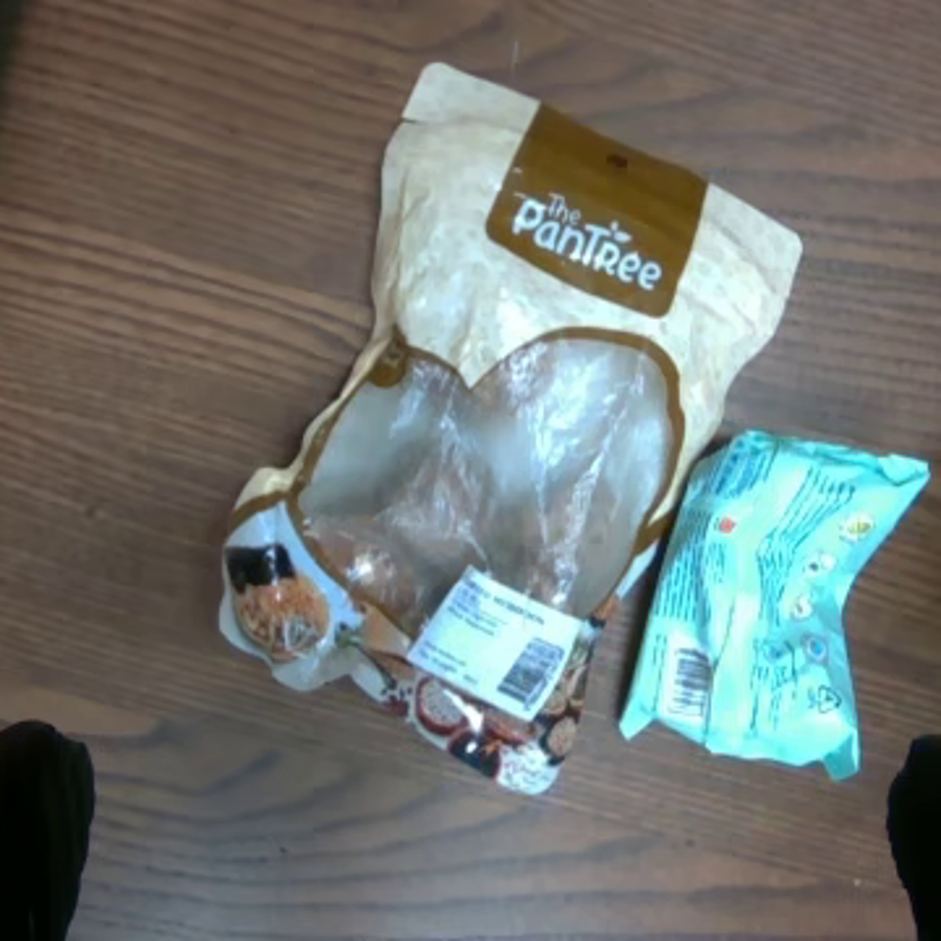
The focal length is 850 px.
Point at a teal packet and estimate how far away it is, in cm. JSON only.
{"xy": [790, 511], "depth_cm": 28.7}
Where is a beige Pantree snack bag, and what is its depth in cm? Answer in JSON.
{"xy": [437, 550], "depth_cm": 27.6}
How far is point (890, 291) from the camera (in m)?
0.326
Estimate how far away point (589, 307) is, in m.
0.285
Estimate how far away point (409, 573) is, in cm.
27.6
